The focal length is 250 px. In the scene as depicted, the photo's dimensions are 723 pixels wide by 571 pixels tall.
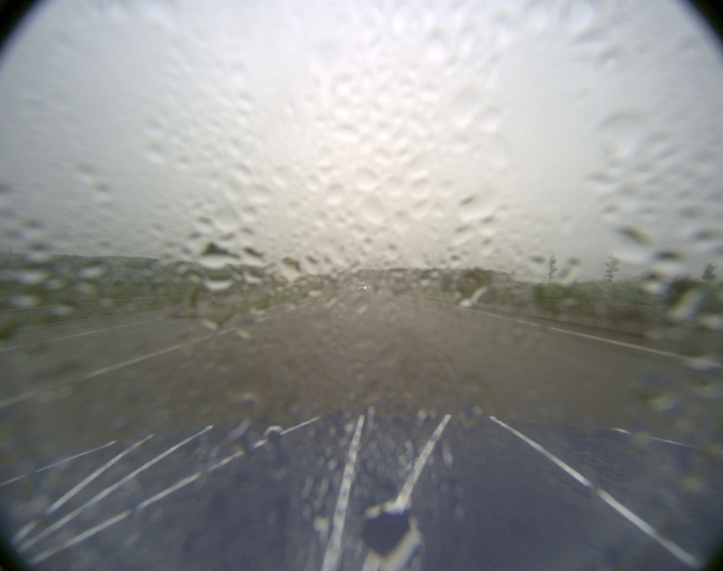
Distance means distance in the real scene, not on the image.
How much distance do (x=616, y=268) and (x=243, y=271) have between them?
79792mm

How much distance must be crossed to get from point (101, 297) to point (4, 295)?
5.76 metres

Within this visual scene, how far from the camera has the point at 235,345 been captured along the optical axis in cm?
765

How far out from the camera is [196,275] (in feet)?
131

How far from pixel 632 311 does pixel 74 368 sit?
1397cm

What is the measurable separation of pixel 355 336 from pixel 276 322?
18.9 feet

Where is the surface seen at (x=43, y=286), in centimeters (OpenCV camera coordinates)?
(-2395, -16, 1906)

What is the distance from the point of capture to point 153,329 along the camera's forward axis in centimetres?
1110

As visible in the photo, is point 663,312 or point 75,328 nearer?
point 663,312

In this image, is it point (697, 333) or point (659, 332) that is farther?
point (659, 332)

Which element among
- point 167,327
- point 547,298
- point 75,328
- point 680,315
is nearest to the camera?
point 680,315

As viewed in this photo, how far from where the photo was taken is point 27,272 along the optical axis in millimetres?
18203

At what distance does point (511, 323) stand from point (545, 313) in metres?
1.33

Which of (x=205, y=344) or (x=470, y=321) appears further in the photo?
(x=470, y=321)

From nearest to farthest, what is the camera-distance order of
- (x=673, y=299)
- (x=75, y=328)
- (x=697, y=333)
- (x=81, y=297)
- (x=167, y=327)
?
(x=697, y=333) < (x=673, y=299) < (x=167, y=327) < (x=75, y=328) < (x=81, y=297)

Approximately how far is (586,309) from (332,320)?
9716 mm

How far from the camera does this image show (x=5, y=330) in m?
11.9

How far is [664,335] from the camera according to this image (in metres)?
6.04

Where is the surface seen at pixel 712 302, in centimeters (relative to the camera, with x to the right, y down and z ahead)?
(806, 32, 584)

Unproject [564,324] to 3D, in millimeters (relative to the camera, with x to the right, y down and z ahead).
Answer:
(7065, 1273, 8903)

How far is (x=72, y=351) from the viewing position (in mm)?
7325

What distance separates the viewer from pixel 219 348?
7217 millimetres

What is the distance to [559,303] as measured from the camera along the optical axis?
1026cm
